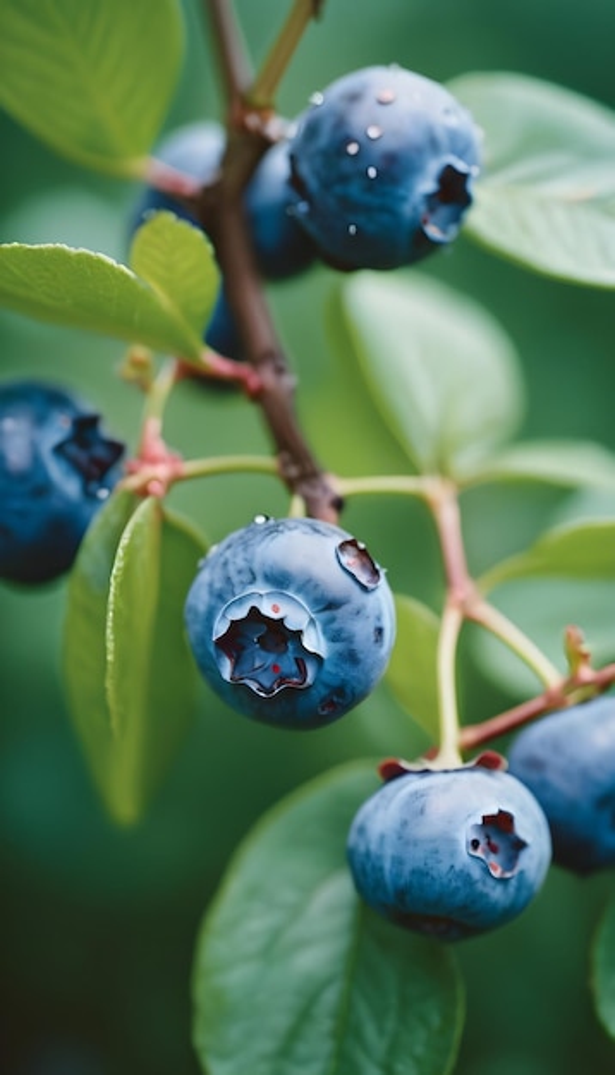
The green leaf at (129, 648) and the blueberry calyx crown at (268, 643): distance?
1.5 cm
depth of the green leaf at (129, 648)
I'd estimate 16.1 cm.
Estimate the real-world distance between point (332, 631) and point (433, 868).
About 1.9 cm apart.
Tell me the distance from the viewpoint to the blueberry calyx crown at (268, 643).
15.0 cm or so.
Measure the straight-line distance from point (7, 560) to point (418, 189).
roughly 4.5 cm
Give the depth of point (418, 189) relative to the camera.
16.3 cm from the camera.
